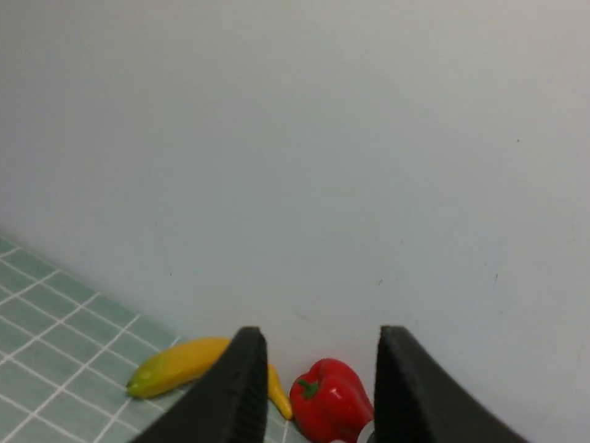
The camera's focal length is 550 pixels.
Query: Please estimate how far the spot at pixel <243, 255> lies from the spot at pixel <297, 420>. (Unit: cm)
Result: 17.7 cm
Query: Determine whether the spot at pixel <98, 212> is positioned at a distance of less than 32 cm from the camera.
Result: No
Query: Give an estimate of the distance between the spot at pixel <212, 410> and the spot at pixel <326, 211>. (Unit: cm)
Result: 49.3 cm
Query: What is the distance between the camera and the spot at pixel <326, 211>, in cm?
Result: 57.1 cm
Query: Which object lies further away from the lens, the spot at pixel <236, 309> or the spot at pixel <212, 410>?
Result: The spot at pixel <236, 309>
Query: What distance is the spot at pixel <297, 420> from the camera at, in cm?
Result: 55.8 cm
